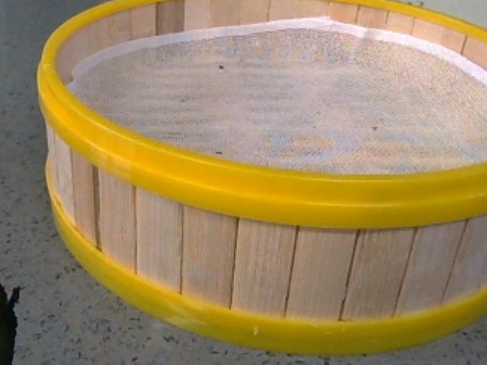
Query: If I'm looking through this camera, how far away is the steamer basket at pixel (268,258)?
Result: Approximately 18.0 cm.
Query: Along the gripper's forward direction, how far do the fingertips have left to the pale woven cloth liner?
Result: 21.9 cm from the fingertips.
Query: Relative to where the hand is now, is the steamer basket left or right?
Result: Going by the photo, right.
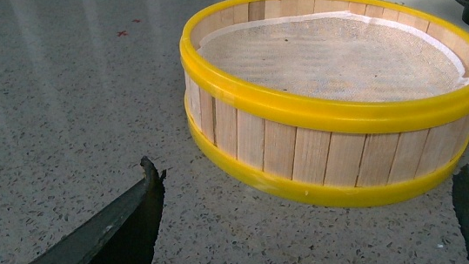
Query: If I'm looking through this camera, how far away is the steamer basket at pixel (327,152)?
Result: Approximately 18.0 cm.
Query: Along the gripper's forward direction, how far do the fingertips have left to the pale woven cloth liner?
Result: 22.2 cm from the fingertips.
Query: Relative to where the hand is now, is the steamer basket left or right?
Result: Going by the photo, right.
